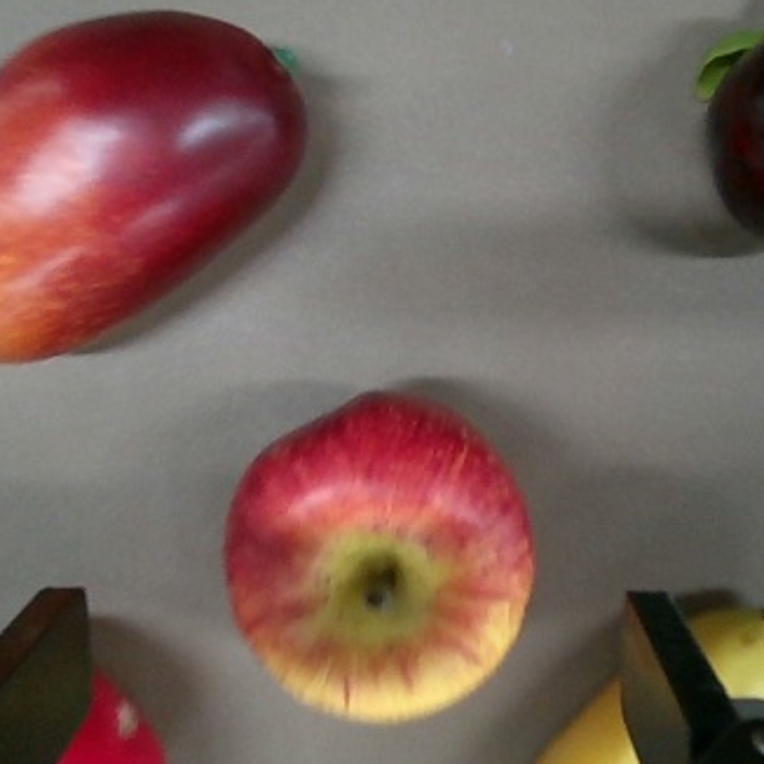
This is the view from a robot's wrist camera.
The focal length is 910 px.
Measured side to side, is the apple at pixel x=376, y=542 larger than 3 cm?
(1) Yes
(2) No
1
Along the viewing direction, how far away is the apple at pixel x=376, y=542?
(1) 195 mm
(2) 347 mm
1
